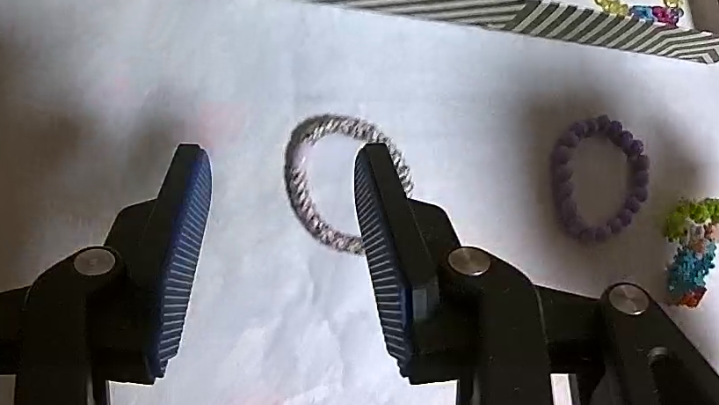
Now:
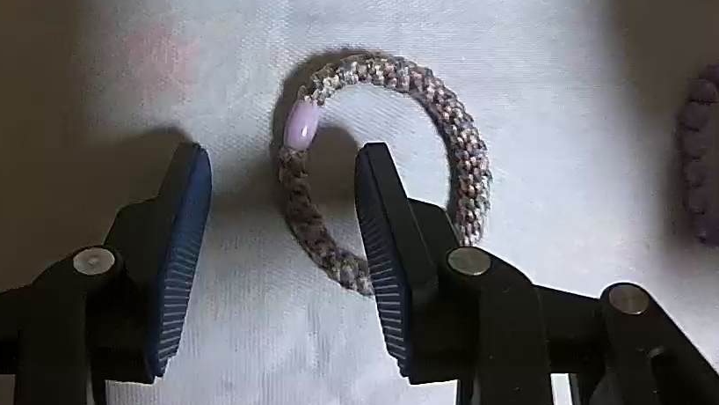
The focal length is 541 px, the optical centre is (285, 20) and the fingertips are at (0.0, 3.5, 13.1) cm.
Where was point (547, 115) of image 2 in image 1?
[455, 155]
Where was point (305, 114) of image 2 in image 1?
[304, 150]
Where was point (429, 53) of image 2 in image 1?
[376, 117]
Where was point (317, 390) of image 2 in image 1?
[313, 315]
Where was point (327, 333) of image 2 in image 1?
[318, 277]
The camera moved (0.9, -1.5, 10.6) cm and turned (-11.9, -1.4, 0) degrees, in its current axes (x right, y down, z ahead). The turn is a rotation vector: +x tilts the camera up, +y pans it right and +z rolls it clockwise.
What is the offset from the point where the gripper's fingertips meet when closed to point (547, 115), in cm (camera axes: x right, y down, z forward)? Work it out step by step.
Match in image 1: (455, 155)
Lens distortion: too large to triangulate
Estimated depth: about 14.0 cm
Right of the camera: about 7.5 cm
Down from the camera: about 2.7 cm
From the fingertips = (right, down, depth) - fingertips = (7.5, 2.7, 14.0) - (0.0, 3.5, 13.1) = (7.5, -0.8, 0.9) cm
Between the fingers? no
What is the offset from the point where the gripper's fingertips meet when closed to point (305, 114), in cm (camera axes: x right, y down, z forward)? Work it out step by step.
Match in image 1: (304, 150)
Lens distortion: small
Corrected for the turn = (304, 150) rotated by (11.9, 1.4, 0) degrees = (317, 35)
Parallax in y = 35 - 114 = -79 px
Pixels from centre = 35 - 20 = 15 px
Depth = (focal length * move down - pixels from centre * move ahead) / parallax = (541 * (-1.5) - 15 * 10.6) / (-79) = (-811.5 - 159) / (-79) = -970.5 / (-79) = 12.3 cm
Right of the camera = (x - centre x) * depth / focal length = (305 - 285) * 12.3 / 541 = 0.5 cm
Down from the camera = (y - centre y) * depth / focal length = (114 - 20) * 12.3 / 541 = 2.1 cm
From the fingertips = (right, down, depth) - fingertips = (0.5, 2.1, 12.3) - (0.0, 3.5, 13.1) = (0.5, -1.4, -0.8) cm
Between the fingers? maybe
